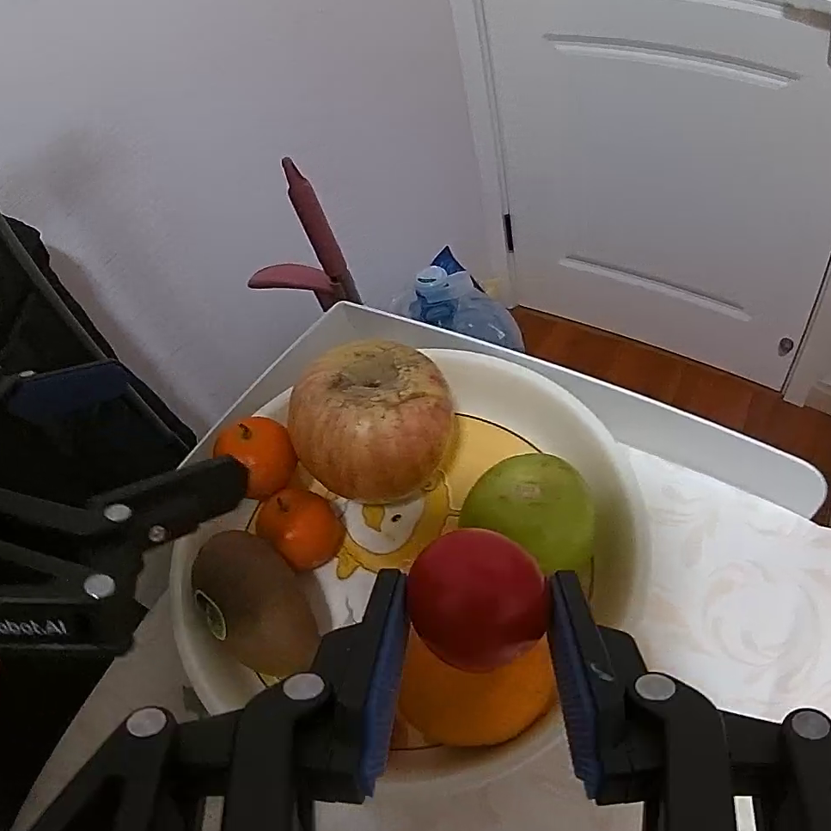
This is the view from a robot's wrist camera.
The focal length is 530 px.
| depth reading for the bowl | 24.9 centimetres |
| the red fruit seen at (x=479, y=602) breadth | 3.0 centimetres |
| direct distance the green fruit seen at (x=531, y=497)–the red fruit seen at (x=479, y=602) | 7.9 centimetres |
